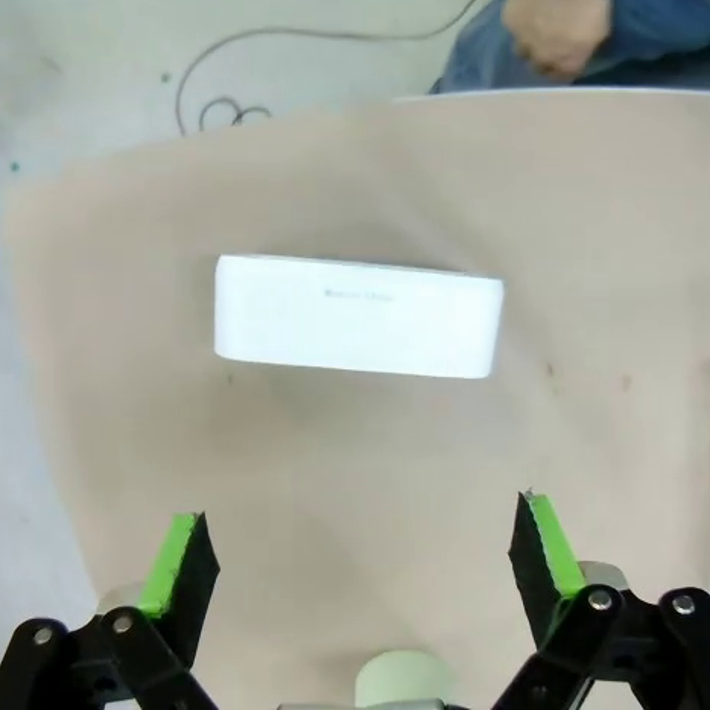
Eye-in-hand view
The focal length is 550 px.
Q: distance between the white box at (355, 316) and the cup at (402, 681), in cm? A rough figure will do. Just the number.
25

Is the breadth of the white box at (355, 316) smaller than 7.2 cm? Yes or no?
Yes.

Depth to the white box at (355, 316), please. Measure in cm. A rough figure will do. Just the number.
24

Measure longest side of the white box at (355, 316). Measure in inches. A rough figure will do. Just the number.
5

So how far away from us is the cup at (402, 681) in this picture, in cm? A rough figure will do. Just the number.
32

